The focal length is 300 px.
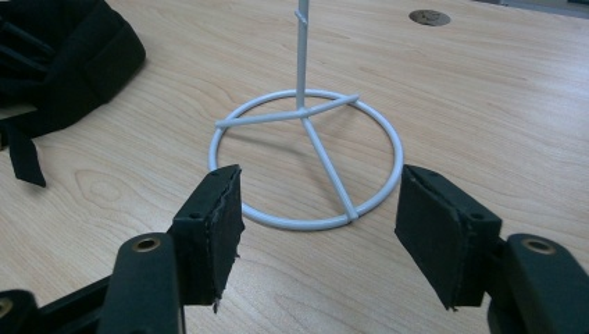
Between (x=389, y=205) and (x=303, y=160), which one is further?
(x=303, y=160)

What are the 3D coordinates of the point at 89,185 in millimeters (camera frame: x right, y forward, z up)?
(-135, 199, -13)

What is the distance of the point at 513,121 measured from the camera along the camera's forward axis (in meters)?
0.23

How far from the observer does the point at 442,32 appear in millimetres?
340

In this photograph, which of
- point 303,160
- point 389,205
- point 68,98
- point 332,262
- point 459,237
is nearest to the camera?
point 459,237

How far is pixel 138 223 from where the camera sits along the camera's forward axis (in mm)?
179

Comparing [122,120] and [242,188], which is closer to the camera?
[242,188]

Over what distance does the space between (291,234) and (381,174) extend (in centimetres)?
7.4

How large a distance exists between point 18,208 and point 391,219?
0.753 ft

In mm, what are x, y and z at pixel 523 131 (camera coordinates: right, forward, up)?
(173, 227, 27)

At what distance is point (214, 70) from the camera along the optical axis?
294 mm

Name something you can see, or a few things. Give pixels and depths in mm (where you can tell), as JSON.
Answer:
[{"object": "disc", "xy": [429, 18], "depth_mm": 365}, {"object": "table", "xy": [502, 105], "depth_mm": 249}, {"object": "cap", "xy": [61, 48]}]

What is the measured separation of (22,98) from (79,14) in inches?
3.87

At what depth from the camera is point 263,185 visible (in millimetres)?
196

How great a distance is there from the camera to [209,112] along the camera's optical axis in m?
0.25

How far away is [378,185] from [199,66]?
0.703 feet

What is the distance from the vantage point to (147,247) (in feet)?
0.22

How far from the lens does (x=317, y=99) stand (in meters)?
0.26
